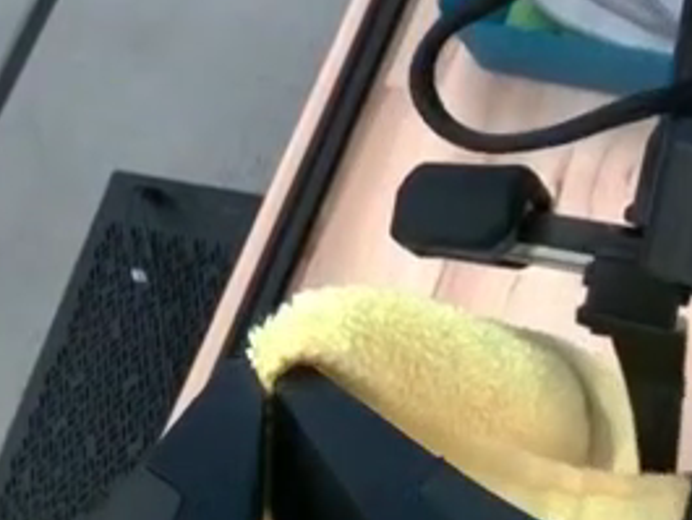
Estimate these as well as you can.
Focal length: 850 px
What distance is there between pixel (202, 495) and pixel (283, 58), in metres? about 1.750 metres
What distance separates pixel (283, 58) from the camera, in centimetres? about 175.8 centimetres
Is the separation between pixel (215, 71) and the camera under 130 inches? yes
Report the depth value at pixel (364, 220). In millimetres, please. about 587 millimetres
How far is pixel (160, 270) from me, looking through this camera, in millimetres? about 935 millimetres
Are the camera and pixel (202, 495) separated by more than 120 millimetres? no
